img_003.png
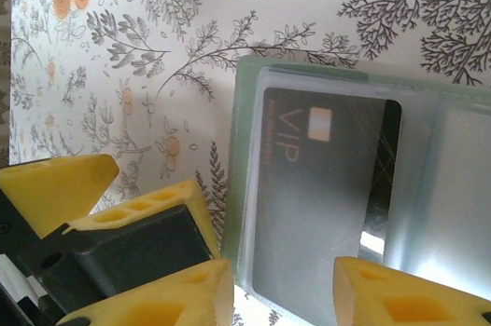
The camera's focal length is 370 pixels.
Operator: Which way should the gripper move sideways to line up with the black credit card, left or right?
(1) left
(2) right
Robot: (2) right
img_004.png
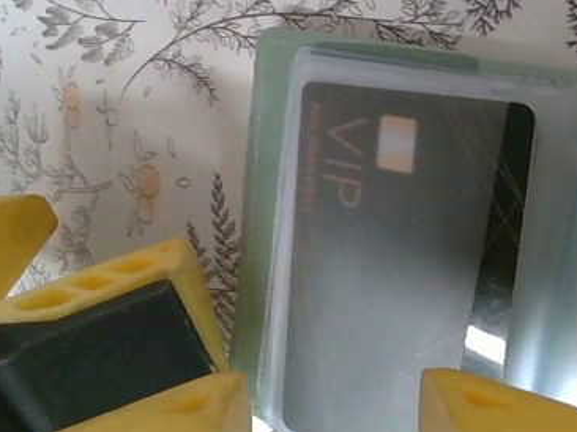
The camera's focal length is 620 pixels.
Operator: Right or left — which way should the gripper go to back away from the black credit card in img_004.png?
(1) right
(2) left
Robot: (2) left
